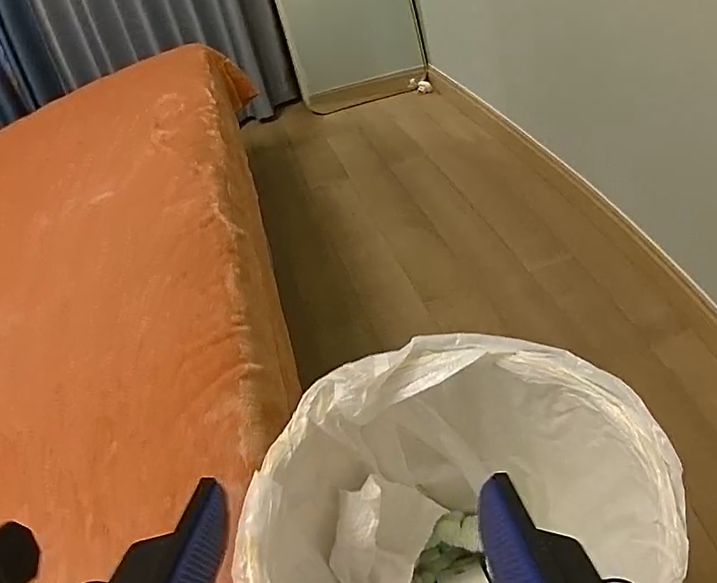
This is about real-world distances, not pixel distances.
* **pixel (440, 145)–pixel (563, 70) distance:** 52.7 centimetres.
* **camera depth of pixel (16, 427):** 42.8 centimetres.
* **pixel (590, 127) distance to camera:** 114.9 centimetres.
* **pixel (563, 70) or pixel (440, 145) farther away:** Pixel (440, 145).
* **pixel (599, 264) depth estimate:** 113.4 centimetres.
* **pixel (580, 328) distance to camera:** 101.8 centimetres.
* **Euclidean pixel (14, 453)–pixel (580, 328):** 96.4 centimetres.
* **camera-to-pixel (14, 453) distance:** 40.3 centimetres.
